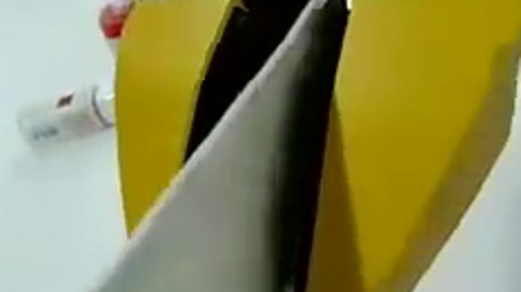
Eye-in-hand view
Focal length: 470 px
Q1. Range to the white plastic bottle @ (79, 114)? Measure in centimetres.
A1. 35.8cm

